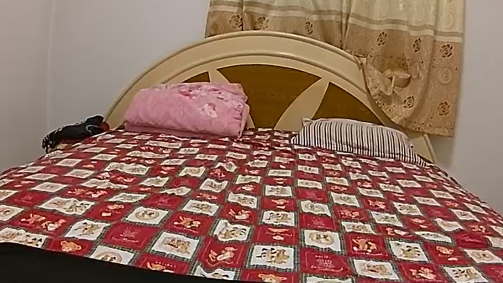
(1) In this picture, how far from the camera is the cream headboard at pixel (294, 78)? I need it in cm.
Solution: 192.4
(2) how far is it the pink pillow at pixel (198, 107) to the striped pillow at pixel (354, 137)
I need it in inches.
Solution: 29.4
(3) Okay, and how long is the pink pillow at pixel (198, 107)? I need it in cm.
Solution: 57.6
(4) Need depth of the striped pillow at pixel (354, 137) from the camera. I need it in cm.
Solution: 168.0
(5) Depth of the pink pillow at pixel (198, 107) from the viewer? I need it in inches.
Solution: 65.9
